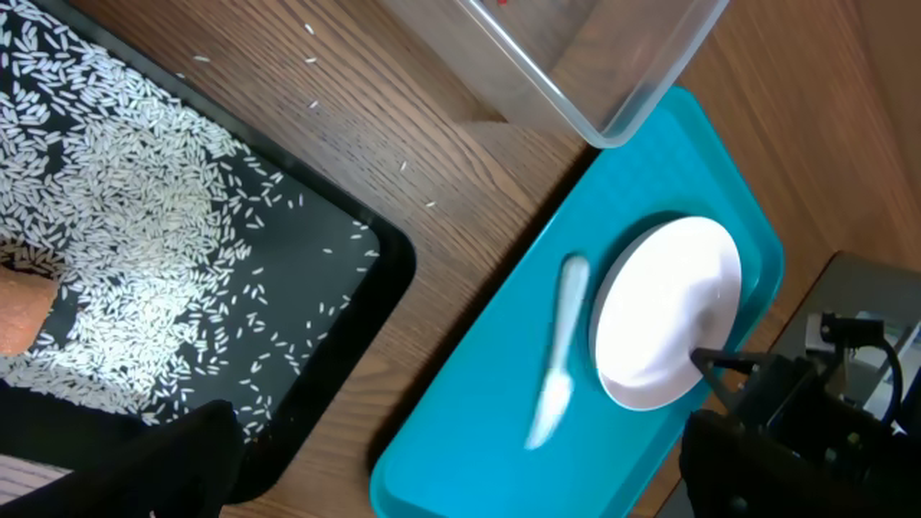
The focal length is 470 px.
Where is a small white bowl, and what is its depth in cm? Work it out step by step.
Pixel: (667, 302)
Opposite edges: (607, 391), (723, 227)
Span in the image = √((723 − 607)² + (391 − 227)²) = 201 px
True span ≈ 18.9 cm
Distance = focal length × true span / span in the image = 470 × 18.9 / 201 = 44.2 cm
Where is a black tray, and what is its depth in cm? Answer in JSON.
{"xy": [65, 433], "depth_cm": 23.6}
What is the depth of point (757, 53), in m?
0.419
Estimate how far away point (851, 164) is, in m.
0.535
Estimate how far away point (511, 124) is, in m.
0.326
